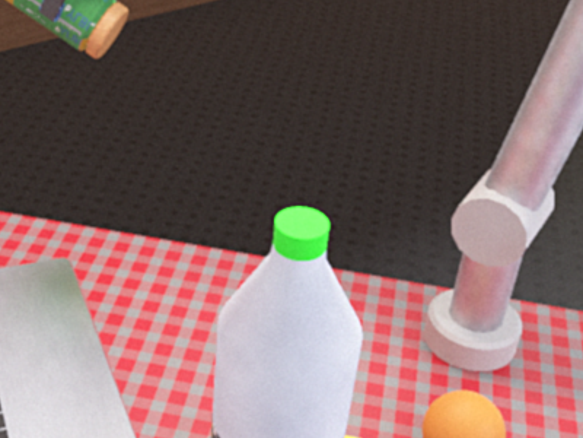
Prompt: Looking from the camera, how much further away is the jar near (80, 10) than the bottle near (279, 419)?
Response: It's 0.40 m deeper.

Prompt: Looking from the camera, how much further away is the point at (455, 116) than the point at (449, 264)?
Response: It's 0.59 m deeper.

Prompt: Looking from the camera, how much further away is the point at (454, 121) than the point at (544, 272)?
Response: It's 0.56 m deeper.

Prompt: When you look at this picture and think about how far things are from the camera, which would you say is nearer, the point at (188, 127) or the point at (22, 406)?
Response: I'd say the point at (22, 406).

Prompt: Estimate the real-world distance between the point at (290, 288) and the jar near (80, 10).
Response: Just about 0.54 m.

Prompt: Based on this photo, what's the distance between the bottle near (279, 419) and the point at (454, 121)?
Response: Somewhere around 2.36 m.

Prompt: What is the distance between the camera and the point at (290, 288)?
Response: Depth: 0.55 m.

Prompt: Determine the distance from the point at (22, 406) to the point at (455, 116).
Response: About 2.24 m apart.

